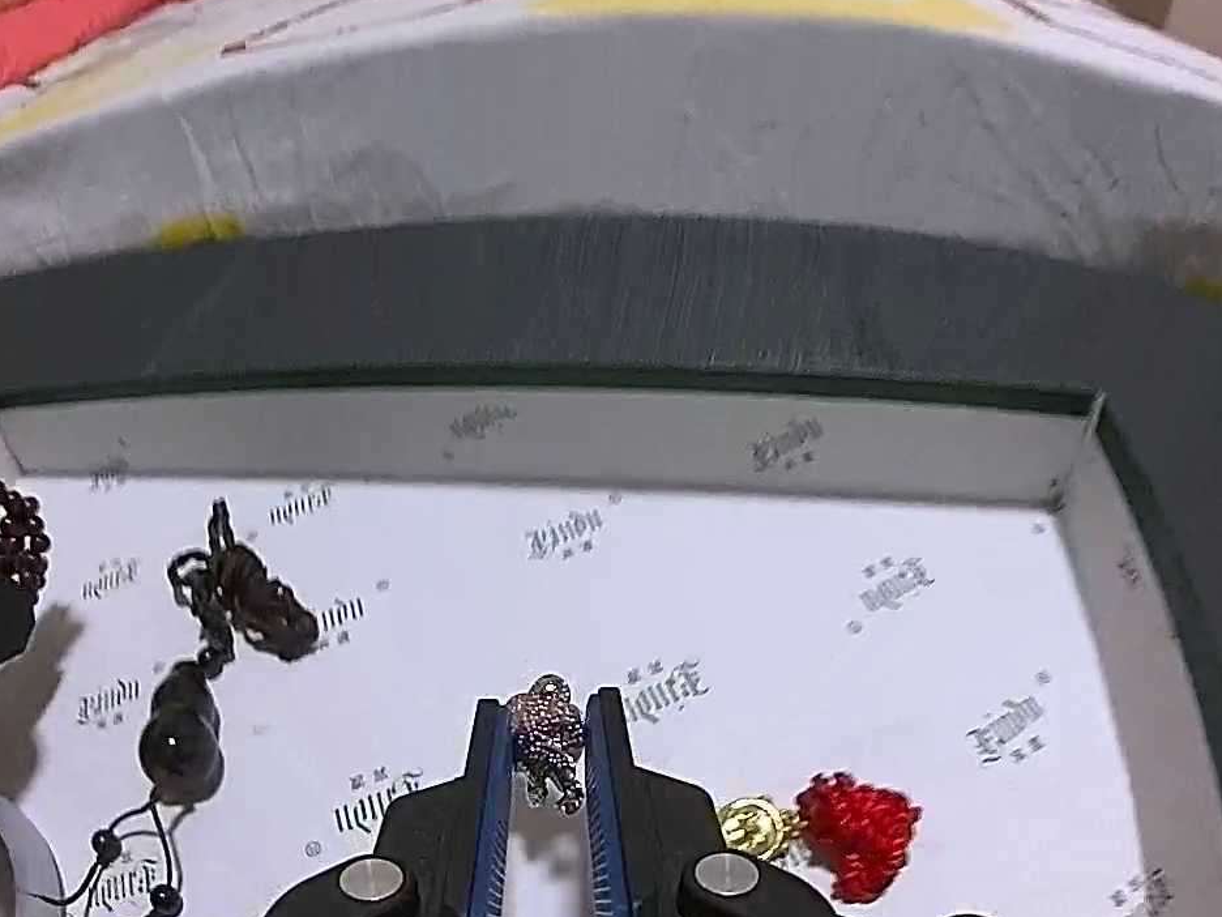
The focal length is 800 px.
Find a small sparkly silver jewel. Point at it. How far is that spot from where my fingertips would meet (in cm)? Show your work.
Where the fingertips would meet: at (557, 746), depth ≈ 12.9 cm
Small sparkly silver jewel: at (541, 719), depth ≈ 13.0 cm
Ahead = object depth - fingertip depth = 13.0 - 12.9 = 0.1 cm
Right of the fingertips ≈ -0.3 cm
Down from the fingertips ≈ -0.5 cm
Distance = √(ahead² + right² + down²) = √(0.1² + (-0.3)² + (-0.5)²) = 0.6 cm
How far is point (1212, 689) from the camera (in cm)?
10.4
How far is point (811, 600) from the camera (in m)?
0.166
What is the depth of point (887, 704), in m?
0.146
